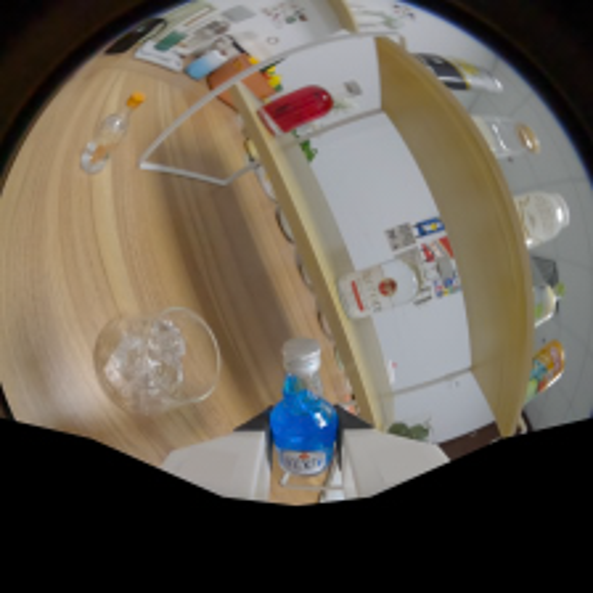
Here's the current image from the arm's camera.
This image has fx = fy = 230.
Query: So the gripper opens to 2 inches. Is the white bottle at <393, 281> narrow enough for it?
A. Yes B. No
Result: A.
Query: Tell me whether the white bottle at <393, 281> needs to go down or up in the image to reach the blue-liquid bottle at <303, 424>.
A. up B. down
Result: B.
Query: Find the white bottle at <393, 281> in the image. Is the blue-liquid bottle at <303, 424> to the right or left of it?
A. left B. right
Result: A.
